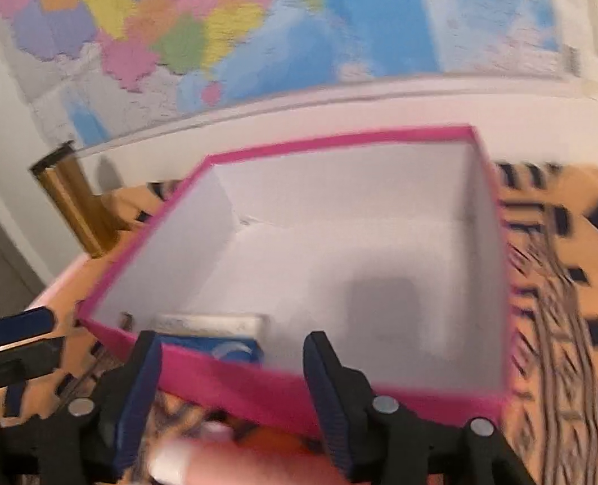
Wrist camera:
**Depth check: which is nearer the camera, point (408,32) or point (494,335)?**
point (494,335)

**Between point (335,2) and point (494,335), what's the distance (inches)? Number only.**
12.2

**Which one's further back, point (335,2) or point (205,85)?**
point (205,85)

